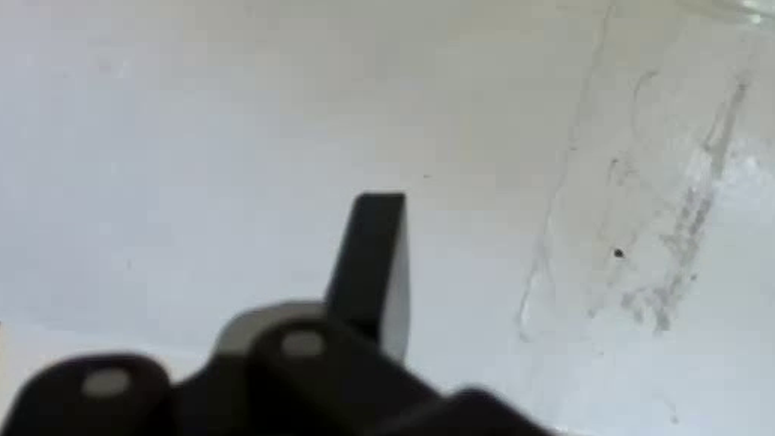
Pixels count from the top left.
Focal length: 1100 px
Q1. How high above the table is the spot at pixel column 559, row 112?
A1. 0.0 inches.

